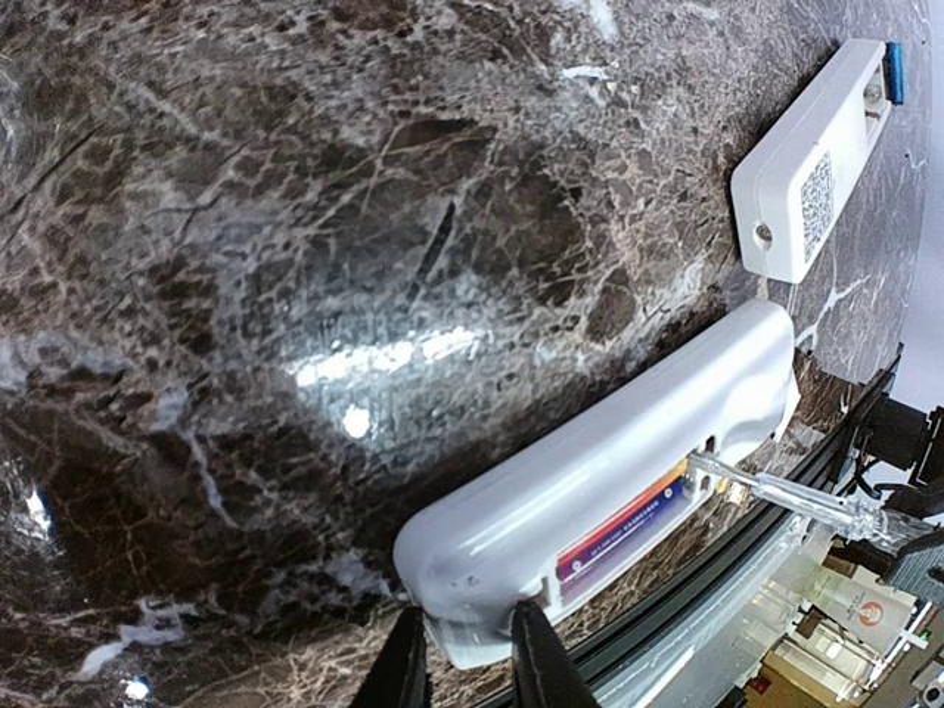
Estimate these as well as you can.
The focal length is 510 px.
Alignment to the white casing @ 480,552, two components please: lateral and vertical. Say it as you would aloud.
Right: zero centimetres / up: two centimetres.
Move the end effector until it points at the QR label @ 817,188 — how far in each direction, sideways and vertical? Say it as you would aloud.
Right: ten centimetres / up: eight centimetres.
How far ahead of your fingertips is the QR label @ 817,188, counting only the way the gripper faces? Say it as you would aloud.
Six centimetres.
